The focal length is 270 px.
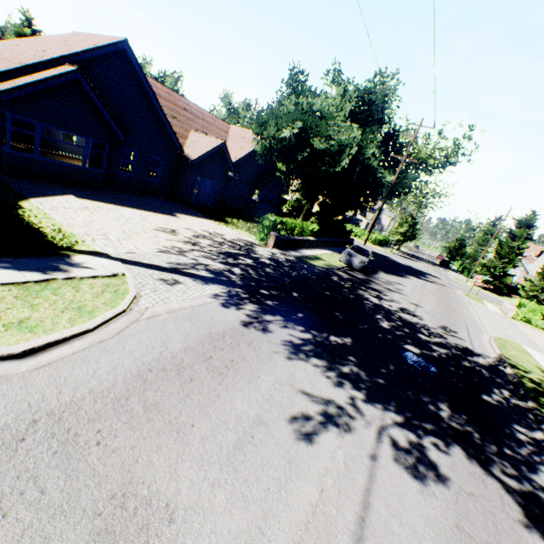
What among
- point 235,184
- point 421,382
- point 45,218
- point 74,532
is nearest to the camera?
point 74,532

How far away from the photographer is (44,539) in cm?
244

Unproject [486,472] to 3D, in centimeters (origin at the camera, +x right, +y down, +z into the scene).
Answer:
(409, 381, 518)

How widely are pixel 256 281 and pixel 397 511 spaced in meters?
7.54

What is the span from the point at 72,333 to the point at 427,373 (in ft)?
29.7

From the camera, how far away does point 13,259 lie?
609 cm

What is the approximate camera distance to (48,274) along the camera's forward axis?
6.02 m

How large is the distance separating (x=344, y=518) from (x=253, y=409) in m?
1.87

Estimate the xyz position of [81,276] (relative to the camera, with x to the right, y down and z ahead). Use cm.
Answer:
(-449, 11, 640)

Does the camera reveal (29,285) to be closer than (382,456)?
No

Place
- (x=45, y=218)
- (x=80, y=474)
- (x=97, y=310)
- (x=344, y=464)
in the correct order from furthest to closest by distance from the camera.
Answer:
(x=45, y=218)
(x=97, y=310)
(x=344, y=464)
(x=80, y=474)

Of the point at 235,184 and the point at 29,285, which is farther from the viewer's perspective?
the point at 235,184

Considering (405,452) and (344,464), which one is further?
(405,452)

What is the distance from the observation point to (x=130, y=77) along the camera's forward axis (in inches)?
608

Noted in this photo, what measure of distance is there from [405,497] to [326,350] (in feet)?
11.6

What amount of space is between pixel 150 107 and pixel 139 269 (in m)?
14.2

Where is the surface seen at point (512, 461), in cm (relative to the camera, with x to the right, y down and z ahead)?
(511, 401, 577)

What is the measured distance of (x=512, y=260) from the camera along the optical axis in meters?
37.8

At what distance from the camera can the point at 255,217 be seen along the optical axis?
27500 mm

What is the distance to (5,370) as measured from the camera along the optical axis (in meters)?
3.77

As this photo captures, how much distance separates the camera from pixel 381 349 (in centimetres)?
863

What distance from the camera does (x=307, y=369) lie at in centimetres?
623

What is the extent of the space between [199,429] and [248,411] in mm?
888
